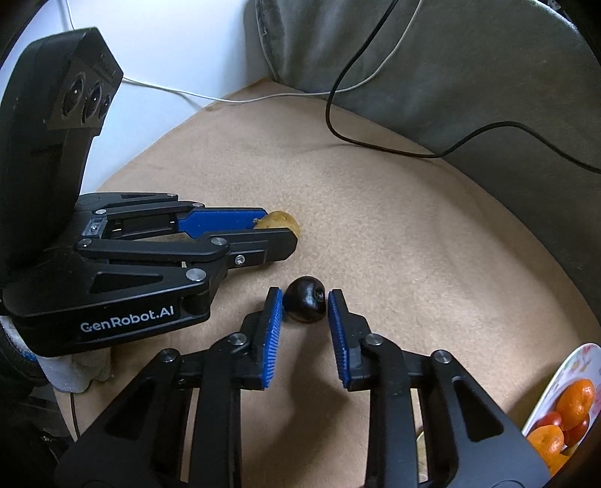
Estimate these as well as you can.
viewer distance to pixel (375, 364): 67 mm
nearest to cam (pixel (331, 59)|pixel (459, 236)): pixel (459, 236)
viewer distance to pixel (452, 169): 175 mm
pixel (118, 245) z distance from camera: 69 mm
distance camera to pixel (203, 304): 73 mm
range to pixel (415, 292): 123 mm
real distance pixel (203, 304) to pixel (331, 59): 269 mm
